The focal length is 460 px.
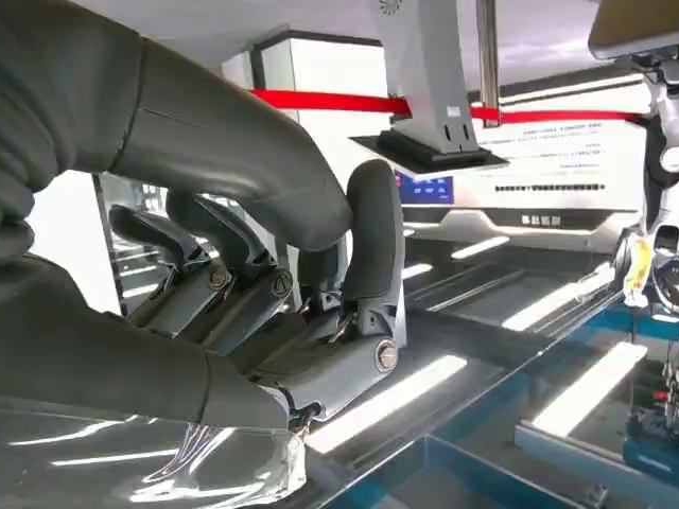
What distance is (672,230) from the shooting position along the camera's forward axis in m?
1.606

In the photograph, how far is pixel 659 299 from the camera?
1880 mm

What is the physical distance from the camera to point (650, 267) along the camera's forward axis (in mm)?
1834

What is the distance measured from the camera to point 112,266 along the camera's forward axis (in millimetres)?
3094

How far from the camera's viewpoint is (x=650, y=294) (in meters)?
1.942

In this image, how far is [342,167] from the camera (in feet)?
11.886
